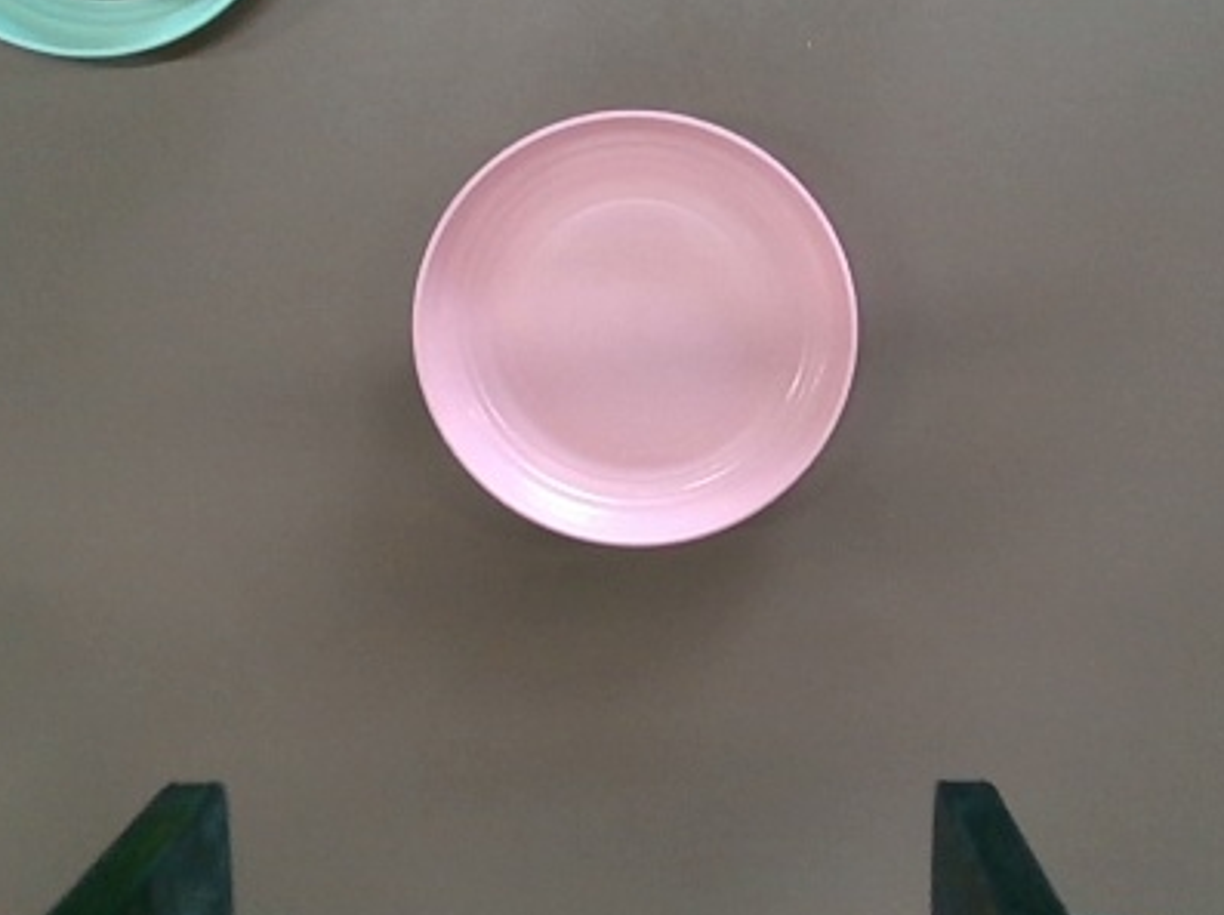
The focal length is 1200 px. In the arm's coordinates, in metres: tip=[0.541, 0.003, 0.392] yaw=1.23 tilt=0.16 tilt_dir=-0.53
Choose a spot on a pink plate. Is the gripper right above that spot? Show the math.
Pink plate: at (633, 328)
Spot straight below the gripper: (663, 283)
Error right in the picture ≈ -0.014 m
Error up in the picture ≈ -0.021 m
Picture right, in the arm's axes = (cos(yaw), sin(yaw)) = (cos(1.23), sin(1.23)) = (0.334, 0.942)
Picture up, in the arm's axes = (-sin(yaw), cos(yaw)) = (-0.942, 0.334)
Move = error right × picture right + error up × picture up = -0.014 × (0.334, 0.942) + (-0.021) × (-0.942, 0.334) = (0.015, -0.020) m
Goal = tip + move = (0.541, 0.003) + (0.015, -0.020) = (0.556, -0.017) m
Length of the move = √(0.015² + (-0.020)²) = 0.025 m
Lined up (within 0.02 m)? 0.025 ≥ 0.02, so no
